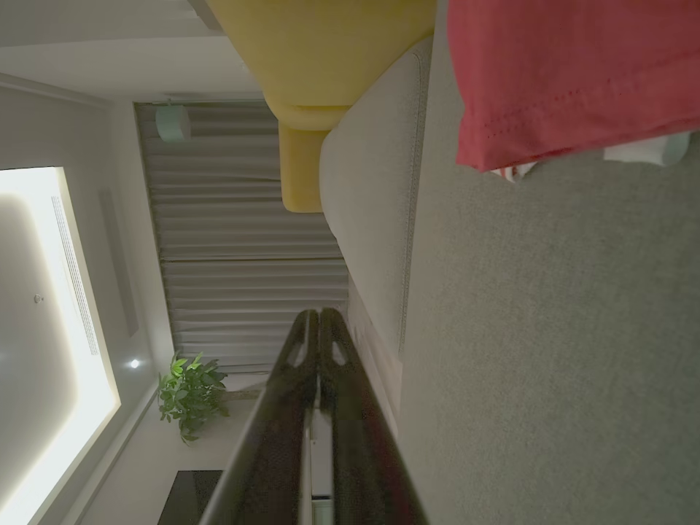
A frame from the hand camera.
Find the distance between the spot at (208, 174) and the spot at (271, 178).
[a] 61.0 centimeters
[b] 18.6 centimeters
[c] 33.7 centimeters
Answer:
a
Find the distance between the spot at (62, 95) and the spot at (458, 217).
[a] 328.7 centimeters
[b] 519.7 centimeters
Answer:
a
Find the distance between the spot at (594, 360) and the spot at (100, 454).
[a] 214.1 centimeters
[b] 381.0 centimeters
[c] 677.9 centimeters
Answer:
b
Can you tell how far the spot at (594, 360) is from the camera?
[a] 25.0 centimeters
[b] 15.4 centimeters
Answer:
b
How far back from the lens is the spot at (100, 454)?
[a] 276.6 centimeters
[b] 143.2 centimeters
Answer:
a
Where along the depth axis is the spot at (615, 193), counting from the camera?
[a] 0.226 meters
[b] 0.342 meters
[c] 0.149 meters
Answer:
c
